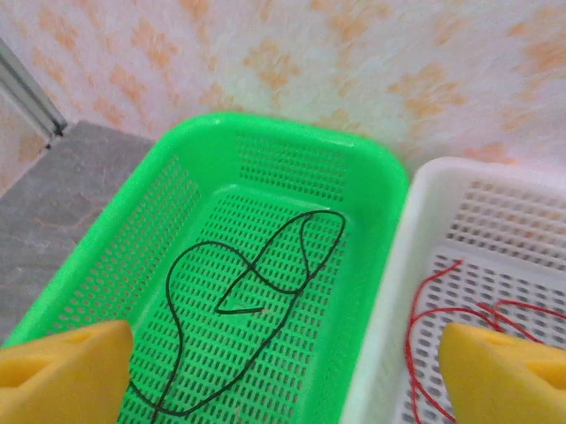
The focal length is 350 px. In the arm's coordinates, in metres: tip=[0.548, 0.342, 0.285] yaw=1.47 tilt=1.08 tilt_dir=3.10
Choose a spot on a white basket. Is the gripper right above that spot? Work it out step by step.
White basket: pixel (496, 216)
Going straight down, the gripper lands at: (316, 414)
Gap right in the image ≈ 0.182 m
Gap up in the image ≈ 0.162 m
Image right, in the arm's axes = (cos(yaw), sin(yaw)) = (cos(1.47), sin(1.47)) = (0.101, 0.995)
Image up, in the arm's axes = (-sin(yaw), cos(yaw)) = (-0.995, 0.101)
Move = gap right * image right + gap up * image up = 0.182 * (0.101, 0.995) + 0.162 * (-0.995, 0.101) = (-0.143, 0.197) m
Goal = tip + move = (0.548, 0.342) + (-0.143, 0.197) = (0.405, 0.539) m
Length of the move = sqrt((-0.143)^2 + 0.197^2) = 0.243 m
Lined up (within 0.02 m)? 0.243 >= 0.02, so no
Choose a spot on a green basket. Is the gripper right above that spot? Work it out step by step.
Green basket: pixel (225, 177)
Going straight down, the gripper lands at: (316, 414)
Gap right in the image ≈ -0.103 m
Gap up in the image ≈ 0.261 m
Image right, in the arm's axes = (cos(yaw), sin(yaw)) = (cos(1.47), sin(1.47)) = (0.101, 0.995)
Image up, in the arm's axes = (-sin(yaw), cos(yaw)) = (-0.995, 0.101)
Move = gap right * image right + gap up * image up = -0.103 * (0.101, 0.995) + 0.261 * (-0.995, 0.101) = (-0.270, -0.076) m
Goal = tip + move = (0.548, 0.342) + (-0.270, -0.076) = (0.278, 0.266) m
Length of the move = sqrt((-0.270)^2 + (-0.076)^2) = 0.280 m
Lined up (within 0.02 m)? 0.280 >= 0.02, so no
